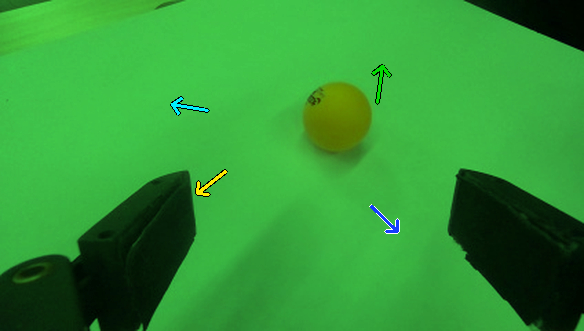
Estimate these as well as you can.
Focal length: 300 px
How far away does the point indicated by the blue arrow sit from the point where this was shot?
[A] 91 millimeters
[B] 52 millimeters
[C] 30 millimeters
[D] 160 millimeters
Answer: [D] 160 millimeters
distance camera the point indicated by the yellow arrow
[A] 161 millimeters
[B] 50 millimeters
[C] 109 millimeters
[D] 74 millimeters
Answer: [A] 161 millimeters
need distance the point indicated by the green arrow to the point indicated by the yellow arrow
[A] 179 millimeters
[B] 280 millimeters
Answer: [A] 179 millimeters
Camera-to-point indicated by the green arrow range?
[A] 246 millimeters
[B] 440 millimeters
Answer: [A] 246 millimeters
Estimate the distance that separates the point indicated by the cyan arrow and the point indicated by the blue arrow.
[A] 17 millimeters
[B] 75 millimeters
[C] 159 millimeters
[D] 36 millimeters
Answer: [C] 159 millimeters
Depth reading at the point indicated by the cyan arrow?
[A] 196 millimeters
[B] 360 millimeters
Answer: [A] 196 millimeters
